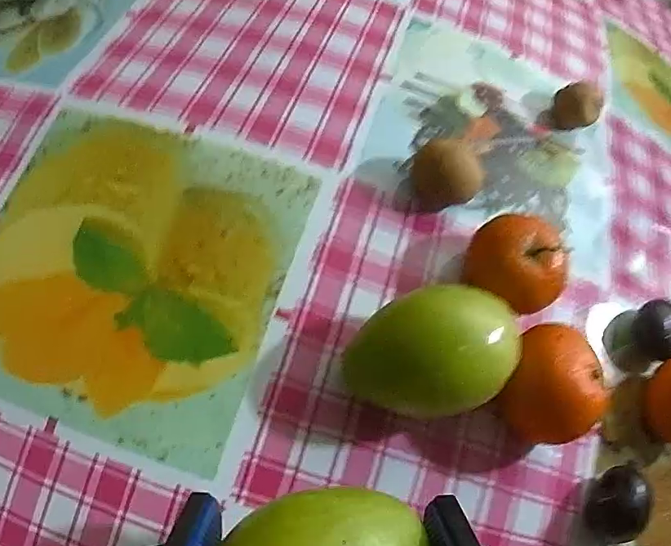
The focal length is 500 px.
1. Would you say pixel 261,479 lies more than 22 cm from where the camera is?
No.
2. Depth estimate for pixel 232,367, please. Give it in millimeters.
Roughly 153 mm.
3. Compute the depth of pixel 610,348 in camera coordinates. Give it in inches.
Roughly 7.3 in.
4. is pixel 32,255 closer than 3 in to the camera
No.
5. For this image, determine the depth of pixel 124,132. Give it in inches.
Roughly 7.1 in.
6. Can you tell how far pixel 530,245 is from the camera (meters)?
Roughly 0.161 m.
